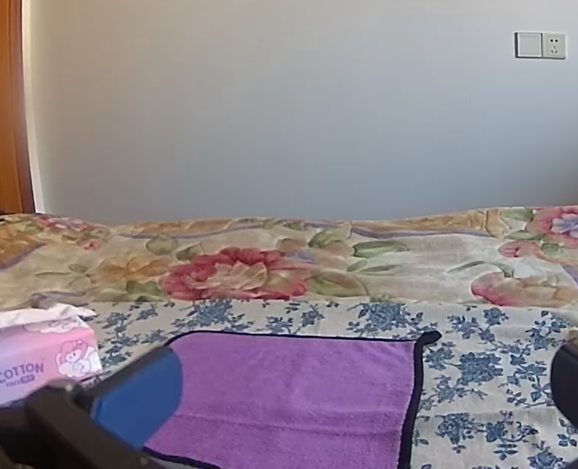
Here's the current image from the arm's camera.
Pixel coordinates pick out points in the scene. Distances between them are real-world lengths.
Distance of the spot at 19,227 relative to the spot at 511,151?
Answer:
Around 1.45 m.
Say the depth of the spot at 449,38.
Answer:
Roughly 1.66 m from the viewpoint.
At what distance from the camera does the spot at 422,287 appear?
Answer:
0.80 m.
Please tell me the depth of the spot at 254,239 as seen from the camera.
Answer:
1.07 m or so.
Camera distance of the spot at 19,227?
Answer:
Its depth is about 1.12 m.
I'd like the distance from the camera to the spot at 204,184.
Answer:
Approximately 1.98 m.
